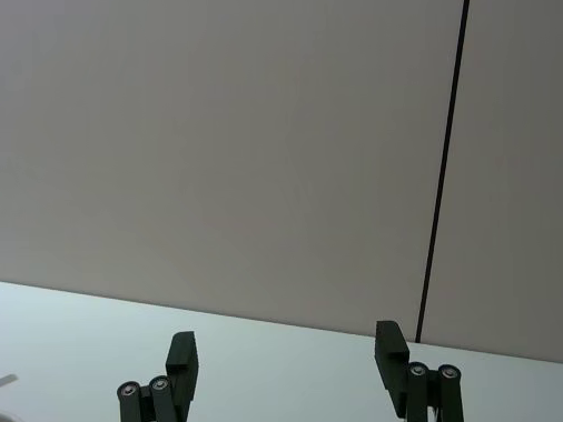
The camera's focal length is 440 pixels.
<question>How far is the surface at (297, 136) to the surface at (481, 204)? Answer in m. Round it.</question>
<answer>0.16 metres</answer>
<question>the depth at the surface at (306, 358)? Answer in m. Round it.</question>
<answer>0.40 metres</answer>
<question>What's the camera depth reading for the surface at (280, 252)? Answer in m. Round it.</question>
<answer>0.42 metres</answer>
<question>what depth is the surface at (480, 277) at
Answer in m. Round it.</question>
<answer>0.39 metres</answer>
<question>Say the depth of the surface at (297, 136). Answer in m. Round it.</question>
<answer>0.38 metres</answer>
